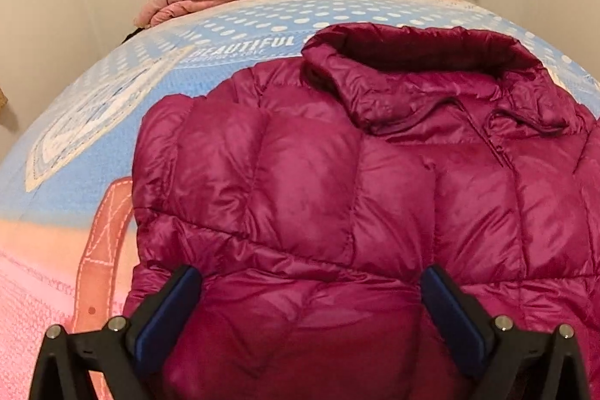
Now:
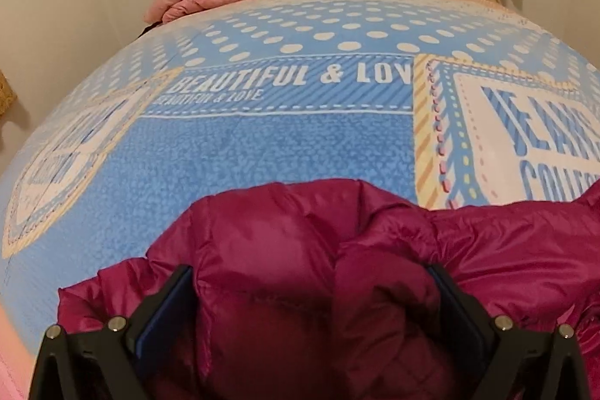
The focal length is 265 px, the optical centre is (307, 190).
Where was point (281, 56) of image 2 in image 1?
[272, 33]
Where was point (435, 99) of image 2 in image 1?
hidden
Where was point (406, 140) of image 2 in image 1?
hidden
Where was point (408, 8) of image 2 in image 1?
[367, 2]
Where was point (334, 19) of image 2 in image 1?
[308, 10]
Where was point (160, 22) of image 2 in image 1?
[148, 25]
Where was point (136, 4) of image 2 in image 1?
[118, 13]
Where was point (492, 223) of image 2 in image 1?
[414, 79]
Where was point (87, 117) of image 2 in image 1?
[107, 87]
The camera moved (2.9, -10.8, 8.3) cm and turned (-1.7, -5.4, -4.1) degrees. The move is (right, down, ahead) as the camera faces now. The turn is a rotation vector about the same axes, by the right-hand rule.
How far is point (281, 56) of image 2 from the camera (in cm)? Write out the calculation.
Match in image 1: (272, 33)
Lens distortion: too large to triangulate
Depth by eye ≈ 28.2 cm
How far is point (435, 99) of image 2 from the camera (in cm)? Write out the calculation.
Match in image 1: hidden, so can't triangulate
Depth by eye ≈ 19.7 cm
